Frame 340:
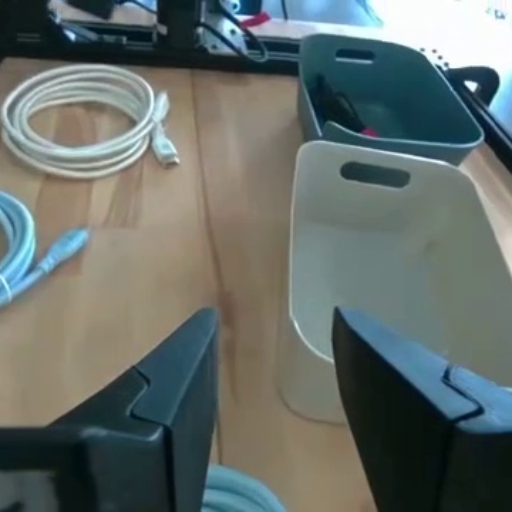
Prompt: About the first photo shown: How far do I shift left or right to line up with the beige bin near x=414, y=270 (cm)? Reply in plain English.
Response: Roughly 13.5 cm to the right for the beige bin near x=414, y=270.

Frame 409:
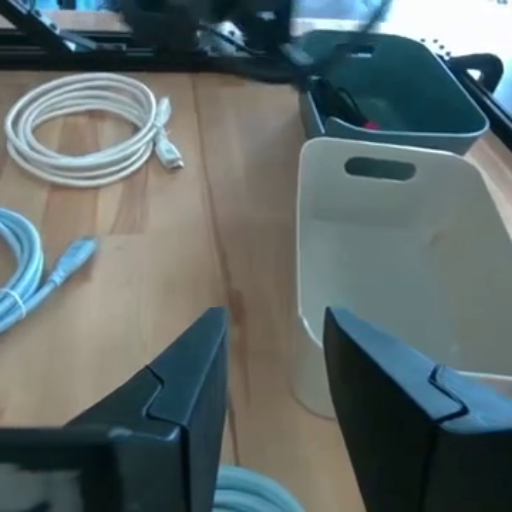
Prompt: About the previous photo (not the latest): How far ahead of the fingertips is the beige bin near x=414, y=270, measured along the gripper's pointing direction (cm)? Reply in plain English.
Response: Estimated 26.6 cm.

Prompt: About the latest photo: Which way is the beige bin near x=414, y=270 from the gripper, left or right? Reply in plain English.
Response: Going by the photo, right.

